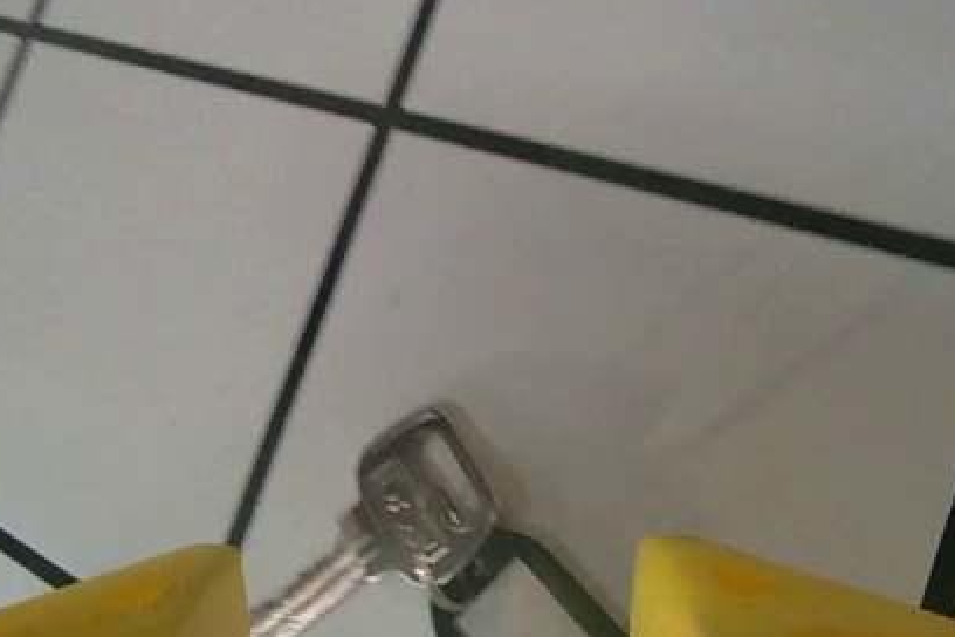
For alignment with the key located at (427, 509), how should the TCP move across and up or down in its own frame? 0.1 centimetres left / 2.8 centimetres down
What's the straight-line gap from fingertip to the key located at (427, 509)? 5.1 centimetres
